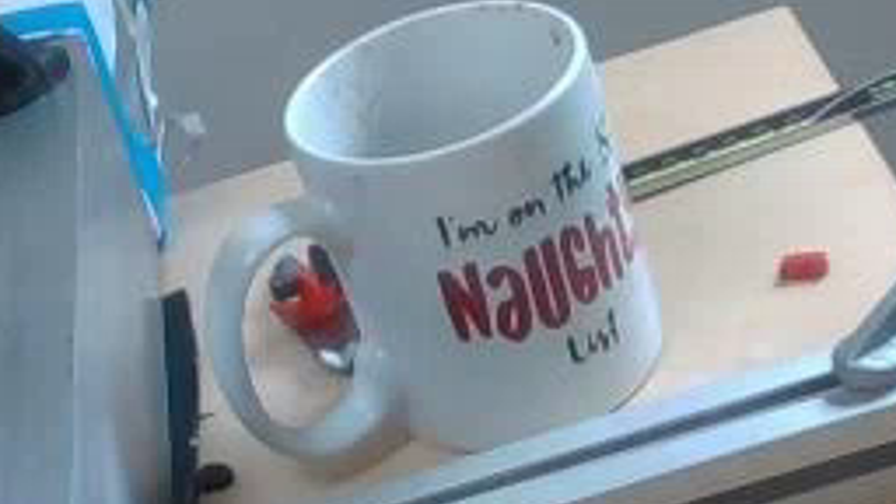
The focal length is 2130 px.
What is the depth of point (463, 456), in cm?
57.5
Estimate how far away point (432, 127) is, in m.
0.586
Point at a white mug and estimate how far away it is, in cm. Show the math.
Pixel: (463, 197)
Endpoints: (207, 298), (622, 182)
Apparent span = sqrt((622 - 207)**2 + (298 - 182)**2) = 431 px
Actual span ~ 11.2 cm
Distance from the camera = focal length * actual span / apparent span = 2130 * 11.2 / 431 = 55.4 cm
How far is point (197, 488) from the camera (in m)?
0.597
